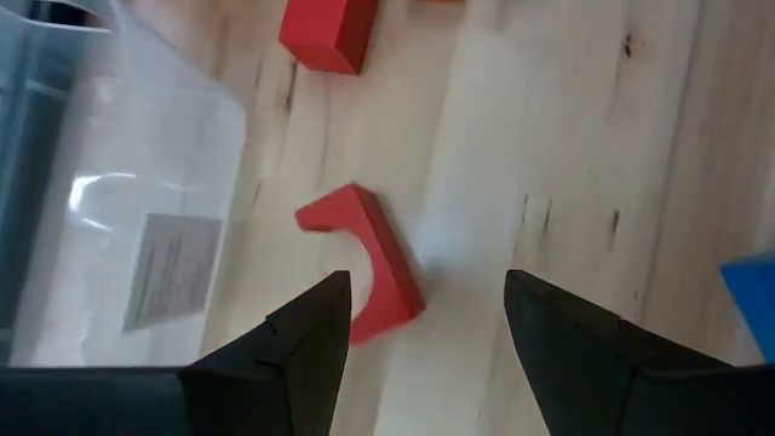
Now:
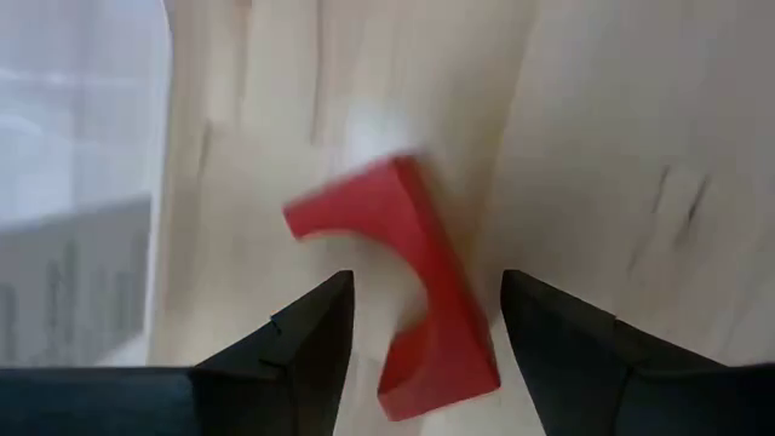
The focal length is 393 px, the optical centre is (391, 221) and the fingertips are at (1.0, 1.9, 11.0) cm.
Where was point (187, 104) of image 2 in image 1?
[250, 168]
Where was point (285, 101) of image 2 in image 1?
[304, 164]
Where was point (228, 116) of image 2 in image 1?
[272, 173]
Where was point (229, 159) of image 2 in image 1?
[271, 195]
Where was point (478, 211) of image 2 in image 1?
[416, 220]
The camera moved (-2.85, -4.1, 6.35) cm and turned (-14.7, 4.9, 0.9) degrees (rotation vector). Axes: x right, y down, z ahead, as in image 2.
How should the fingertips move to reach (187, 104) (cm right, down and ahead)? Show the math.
Match in image 1: (250, 168)
Lens distortion: small
With the camera's turn undone = (250, 168) rotated by (14.7, -4.9, -0.9) degrees = (197, 58)
Parallax in y = 58 − 104 = -46 px
Pixels from centre = 58 − 221 = -163 px
Depth = (focal length × move down − pixels from centre × move ahead) ÷ parallax = (393 × (-4.1) − (-163) × 6.35) ÷ (-46) = (-1611.3 − (-1035.05)) ÷ (-46) = -576.25 ÷ (-46) = 12.5 cm
Right of the camera = (x − centre x) × depth ÷ focal length = (187 − 391) × 12.5 ÷ 393 = -6.5 cm
Down from the camera = (y − centre y) × depth ÷ focal length = (104 − 221) × 12.5 ÷ 393 = -3.7 cm
Offset = (right, down, depth) − fingertips = (-6.5, -3.7, 12.5) − (1.0, 1.9, 11.0) = (-7.5, -5.6, 1.5) cm
Would the fingertips close on that exact spot? no
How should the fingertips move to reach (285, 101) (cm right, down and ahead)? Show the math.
Match in image 1: (304, 164)
Lens distortion: small
With the camera's turn undone = (304, 164) rotated by (14.7, -4.9, -0.9) degrees = (258, 54)
Parallax in y = 54 − 101 = -47 px
Pixels from centre = 54 − 221 = -167 px
Depth = (focal length × move down − pixels from centre × move ahead) ÷ parallax = (393 × (-4.1) − (-167) × 6.35) ÷ (-47) = (-1611.3 − (-1060.45)) ÷ (-47) = -550.85 ÷ (-47) = 11.7 cm
Right of the camera = (x − centre x) × depth ÷ focal length = (285 − 391) × 11.7 ÷ 393 = -3.2 cm
Down from the camera = (y − centre y) × depth ÷ focal length = (101 − 221) × 11.7 ÷ 393 = -3.6 cm
Offset = (right, down, depth) − fingertips = (-3.2, -3.6, 11.7) − (1.0, 1.9, 11.0) = (-4.2, -5.5, 0.7) cm
Would the fingertips close on that exact spot? no
